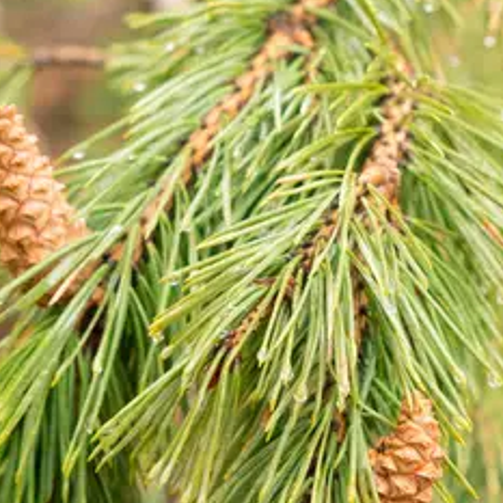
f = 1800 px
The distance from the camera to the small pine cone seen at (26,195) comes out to 42.8 cm.
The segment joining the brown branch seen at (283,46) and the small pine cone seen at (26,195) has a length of 7.6 cm.
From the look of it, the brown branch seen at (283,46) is 45.2 cm from the camera.
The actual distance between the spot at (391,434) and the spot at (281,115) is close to 8.4 cm.
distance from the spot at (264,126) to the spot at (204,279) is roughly 4.9 cm
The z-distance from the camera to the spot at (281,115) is 43.2 cm.
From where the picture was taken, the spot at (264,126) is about 43.4 cm away.
